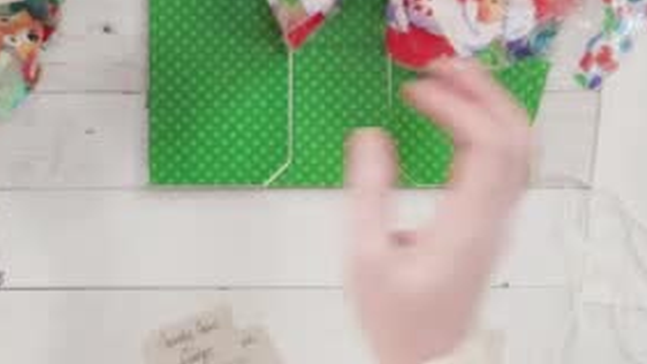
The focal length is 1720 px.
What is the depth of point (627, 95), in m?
1.022
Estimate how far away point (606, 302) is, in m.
1.033
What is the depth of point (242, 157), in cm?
100.9
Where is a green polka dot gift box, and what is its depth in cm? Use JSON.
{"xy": [263, 84], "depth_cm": 100.3}
